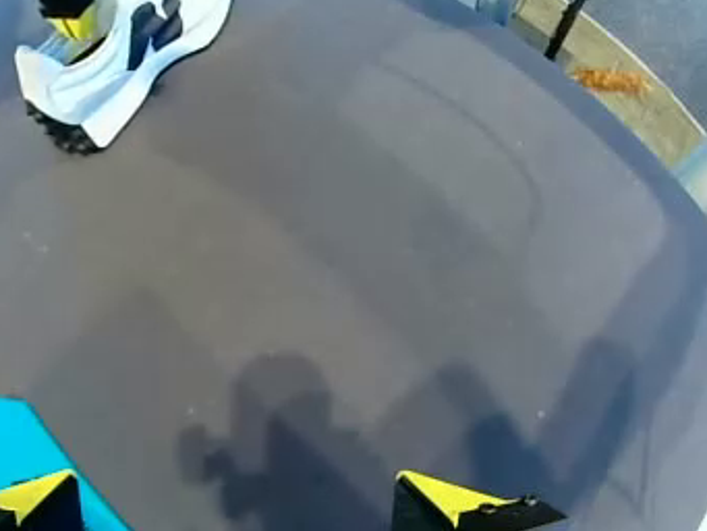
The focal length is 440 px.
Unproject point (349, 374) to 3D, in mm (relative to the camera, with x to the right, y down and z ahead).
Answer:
(-2, 78, 313)

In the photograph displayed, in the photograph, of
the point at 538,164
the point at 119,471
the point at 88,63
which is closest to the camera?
the point at 119,471

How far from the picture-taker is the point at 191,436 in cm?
28.3

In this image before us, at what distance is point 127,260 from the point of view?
0.321 meters

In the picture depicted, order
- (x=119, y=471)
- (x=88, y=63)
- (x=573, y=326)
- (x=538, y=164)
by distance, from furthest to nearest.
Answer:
(x=538, y=164)
(x=573, y=326)
(x=88, y=63)
(x=119, y=471)

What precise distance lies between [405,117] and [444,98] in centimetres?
5.4

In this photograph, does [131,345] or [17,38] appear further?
[17,38]

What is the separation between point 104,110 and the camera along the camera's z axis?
1.098 ft

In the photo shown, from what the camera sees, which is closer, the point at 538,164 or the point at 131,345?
the point at 131,345

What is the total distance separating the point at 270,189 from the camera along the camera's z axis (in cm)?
35.5

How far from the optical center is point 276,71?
0.402 meters

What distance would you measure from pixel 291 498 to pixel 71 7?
0.419 m

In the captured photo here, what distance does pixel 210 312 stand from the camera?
315 mm

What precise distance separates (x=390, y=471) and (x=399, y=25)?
0.443m

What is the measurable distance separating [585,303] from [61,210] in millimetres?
480

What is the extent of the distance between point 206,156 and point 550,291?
12.61 inches

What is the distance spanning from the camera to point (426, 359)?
1.063ft

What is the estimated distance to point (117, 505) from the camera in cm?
25.5

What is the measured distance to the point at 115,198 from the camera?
1.109ft

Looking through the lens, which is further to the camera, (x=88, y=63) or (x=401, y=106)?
(x=401, y=106)

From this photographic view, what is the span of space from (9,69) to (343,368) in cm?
53.2

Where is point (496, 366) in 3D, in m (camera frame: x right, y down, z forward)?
(0.116, 0.075, 0.330)

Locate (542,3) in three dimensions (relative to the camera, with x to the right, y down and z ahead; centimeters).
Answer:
(98.4, -123.9, 168.9)
